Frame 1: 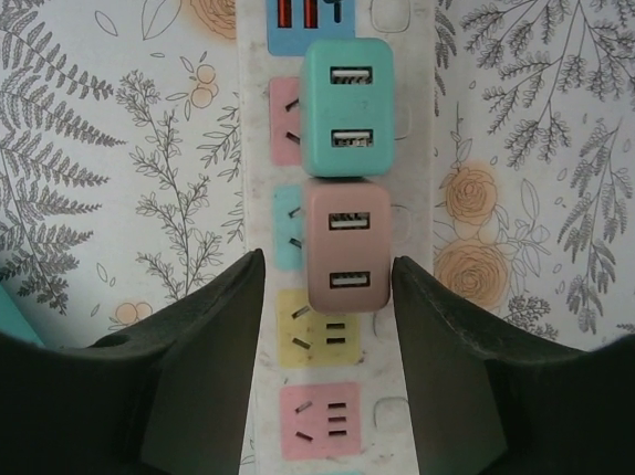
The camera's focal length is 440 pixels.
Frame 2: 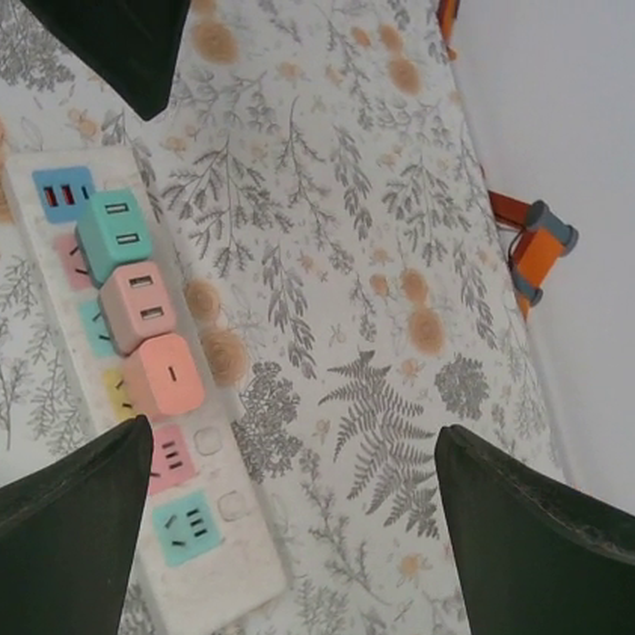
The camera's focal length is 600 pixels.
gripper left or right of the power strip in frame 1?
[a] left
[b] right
a
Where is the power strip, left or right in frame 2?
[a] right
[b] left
b
